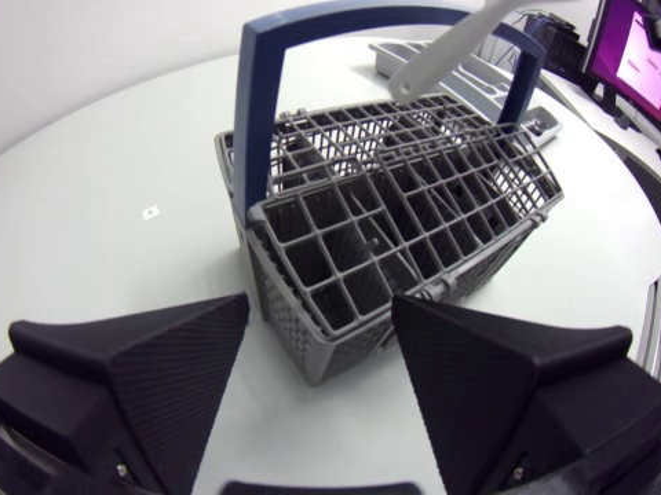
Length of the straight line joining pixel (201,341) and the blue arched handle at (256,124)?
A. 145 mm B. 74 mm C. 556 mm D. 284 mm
B

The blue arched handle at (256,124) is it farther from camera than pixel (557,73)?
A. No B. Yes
A

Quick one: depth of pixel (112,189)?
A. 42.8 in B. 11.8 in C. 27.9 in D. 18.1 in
B

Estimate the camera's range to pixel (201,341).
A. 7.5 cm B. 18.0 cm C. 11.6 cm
A

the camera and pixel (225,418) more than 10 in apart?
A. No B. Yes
A

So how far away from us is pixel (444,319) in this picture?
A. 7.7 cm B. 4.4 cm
A

